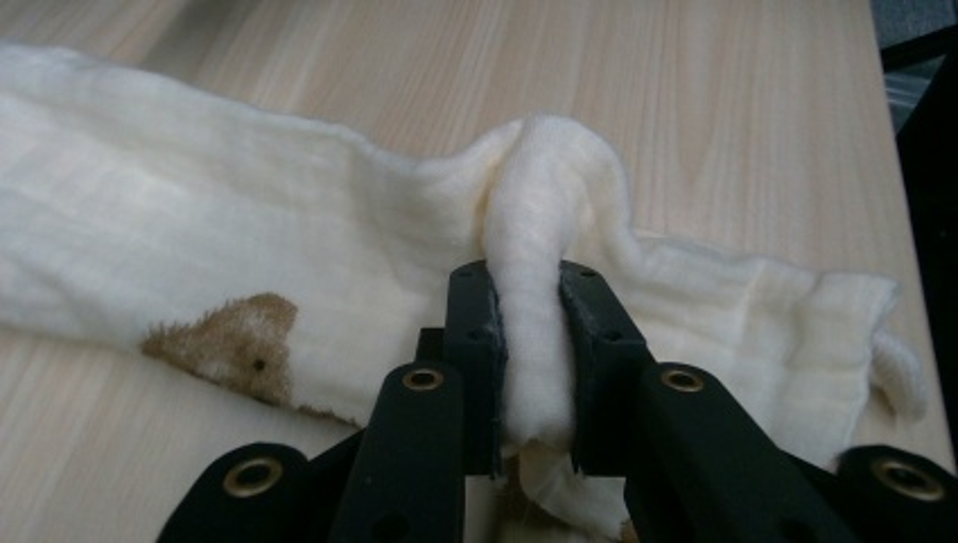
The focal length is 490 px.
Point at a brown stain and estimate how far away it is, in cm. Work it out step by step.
Location: (231, 349)
Edges: (212, 380), (242, 299)
Span in pixels = √((242 − 212)² + (380 − 299)²) = 86 px
Physical span ≈ 1.5 cm
Depth = focal length × physical span / span in pixels = 490 × 1.5 / 86 = 8.5 cm
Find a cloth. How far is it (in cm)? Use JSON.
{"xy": [231, 243], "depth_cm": 10.1}
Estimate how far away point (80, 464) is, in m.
0.11
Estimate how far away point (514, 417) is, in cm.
7.8
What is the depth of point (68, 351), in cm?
11.5
